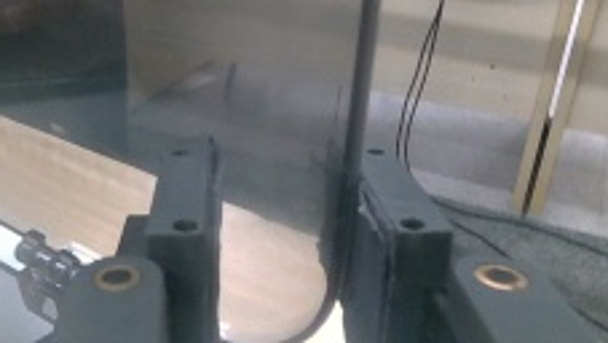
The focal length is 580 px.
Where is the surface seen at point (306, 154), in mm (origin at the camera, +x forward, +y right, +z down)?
(95, 0, -3)

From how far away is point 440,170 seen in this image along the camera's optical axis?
1.57 metres

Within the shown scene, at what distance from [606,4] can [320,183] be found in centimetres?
120.8

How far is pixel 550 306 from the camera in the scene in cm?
6.9

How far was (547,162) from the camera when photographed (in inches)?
52.38

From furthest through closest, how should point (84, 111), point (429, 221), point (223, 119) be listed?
point (84, 111) > point (223, 119) > point (429, 221)

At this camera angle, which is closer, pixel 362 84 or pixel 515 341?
pixel 515 341

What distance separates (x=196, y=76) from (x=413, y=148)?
5.206 ft

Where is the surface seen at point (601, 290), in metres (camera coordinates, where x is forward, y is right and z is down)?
(1.237, 0.573, 0.231)

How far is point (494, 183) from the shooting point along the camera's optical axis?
1524mm

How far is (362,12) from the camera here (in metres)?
0.08

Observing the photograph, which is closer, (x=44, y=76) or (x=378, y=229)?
(x=378, y=229)

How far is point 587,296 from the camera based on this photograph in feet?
4.02

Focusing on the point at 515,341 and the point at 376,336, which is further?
the point at 376,336

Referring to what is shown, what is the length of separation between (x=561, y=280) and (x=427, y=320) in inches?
50.89

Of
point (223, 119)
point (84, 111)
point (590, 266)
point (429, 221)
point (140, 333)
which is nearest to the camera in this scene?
point (140, 333)

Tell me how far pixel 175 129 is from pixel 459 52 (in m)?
1.23

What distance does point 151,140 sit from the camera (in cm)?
11.7

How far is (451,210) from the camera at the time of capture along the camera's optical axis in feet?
4.71

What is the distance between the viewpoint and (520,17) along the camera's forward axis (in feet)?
3.90

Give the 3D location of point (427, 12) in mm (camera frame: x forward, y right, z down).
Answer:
(1245, 251, -333)

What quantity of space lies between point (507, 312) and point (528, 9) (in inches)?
48.21

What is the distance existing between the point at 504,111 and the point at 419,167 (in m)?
0.33
